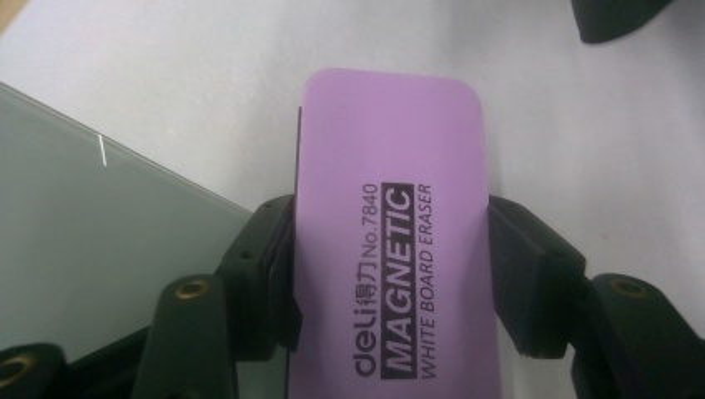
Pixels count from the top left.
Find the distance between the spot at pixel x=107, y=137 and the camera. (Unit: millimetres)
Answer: 199 millimetres
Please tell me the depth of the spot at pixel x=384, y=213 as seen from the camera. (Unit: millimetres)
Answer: 82 millimetres
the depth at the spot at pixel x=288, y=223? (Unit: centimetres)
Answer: 8.6 centimetres
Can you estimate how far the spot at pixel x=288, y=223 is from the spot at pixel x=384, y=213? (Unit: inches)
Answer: 0.9 inches
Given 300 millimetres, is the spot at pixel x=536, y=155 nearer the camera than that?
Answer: Yep
